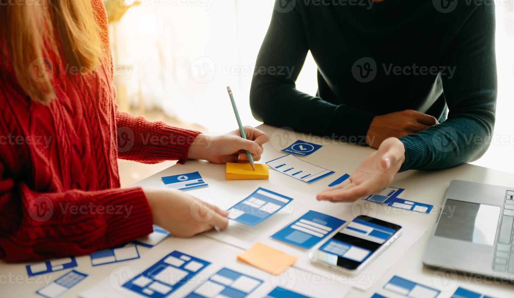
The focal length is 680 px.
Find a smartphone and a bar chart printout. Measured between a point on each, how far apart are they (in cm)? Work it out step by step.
Smartphone: pixel (356, 244), depth ≈ 104.4 cm
Bar chart printout: pixel (298, 168), depth ≈ 130.2 cm
Offset across the image ≈ 13.1 cm
Depth offset = 130.2 − 104.4 = 25.8 cm
Distance = √(offset across the image² + depth offset²) = √(13.1² + 25.8²) = 28.9 cm
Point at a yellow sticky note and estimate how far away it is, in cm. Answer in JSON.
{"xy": [267, 258], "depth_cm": 102.8}
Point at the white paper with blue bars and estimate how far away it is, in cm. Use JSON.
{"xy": [258, 206], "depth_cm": 116.0}
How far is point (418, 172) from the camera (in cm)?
129.4
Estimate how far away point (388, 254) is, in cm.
102.9
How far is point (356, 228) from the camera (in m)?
1.087
